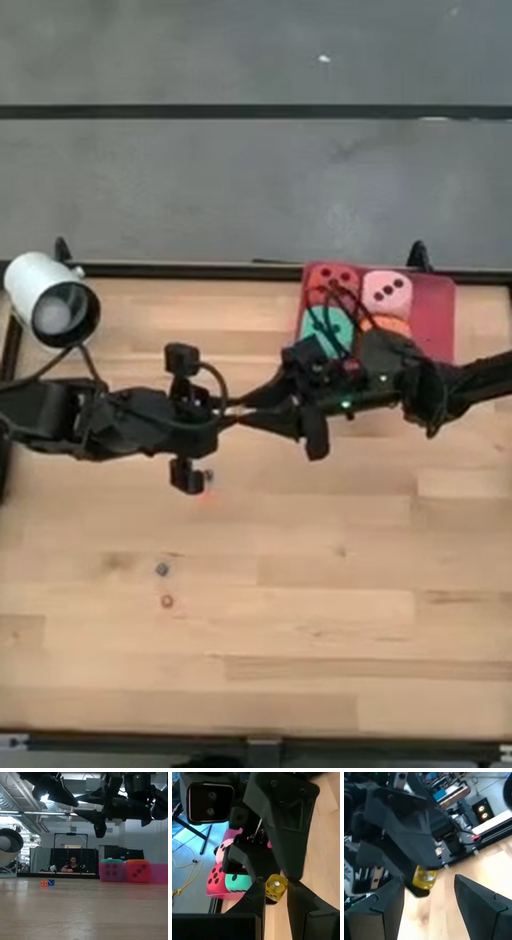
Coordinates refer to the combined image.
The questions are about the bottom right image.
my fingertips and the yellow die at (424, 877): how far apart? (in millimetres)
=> 12 mm.
